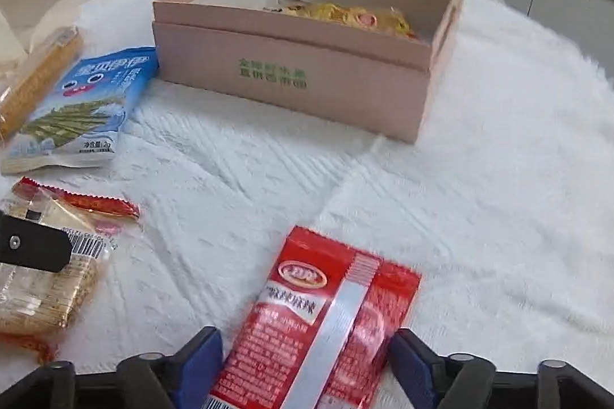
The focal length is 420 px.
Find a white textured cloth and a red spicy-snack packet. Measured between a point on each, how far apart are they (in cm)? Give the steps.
White textured cloth: at (531, 220), depth ≈ 21.5 cm
Red spicy-snack packet: at (300, 374), depth ≈ 15.8 cm
Offset across the image ≈ 14.4 cm
Depth offset = 21.5 - 15.8 = 5.7 cm
Total distance = √(offset across the image² + depth offset²) = √(14.4² + 5.7²) = 15.5 cm
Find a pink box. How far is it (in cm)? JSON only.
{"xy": [218, 41], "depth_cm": 26.2}
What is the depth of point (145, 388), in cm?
7.7
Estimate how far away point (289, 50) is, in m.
0.25
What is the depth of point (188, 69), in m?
0.29
